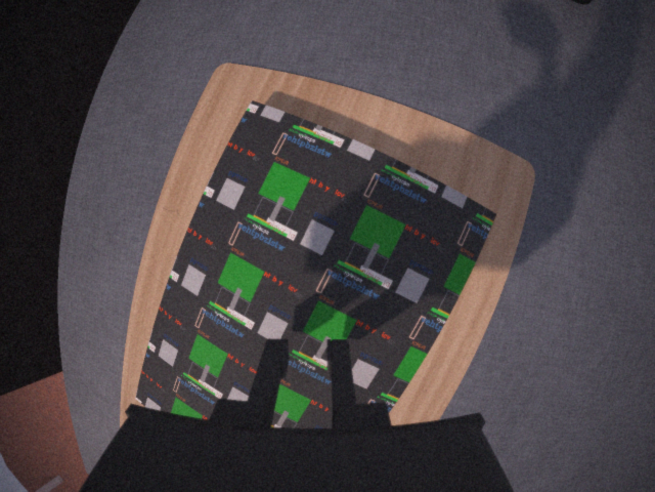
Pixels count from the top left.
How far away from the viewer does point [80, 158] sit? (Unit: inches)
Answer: Depth: 8.0 in.
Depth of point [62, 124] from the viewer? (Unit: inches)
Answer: Depth: 13.5 in.
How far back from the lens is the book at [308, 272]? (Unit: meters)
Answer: Roughly 0.159 m.
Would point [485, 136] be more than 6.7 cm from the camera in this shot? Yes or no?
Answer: yes
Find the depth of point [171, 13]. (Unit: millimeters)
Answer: I'd estimate 193 mm.
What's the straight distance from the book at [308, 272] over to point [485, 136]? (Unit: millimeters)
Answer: That's roughly 143 mm.
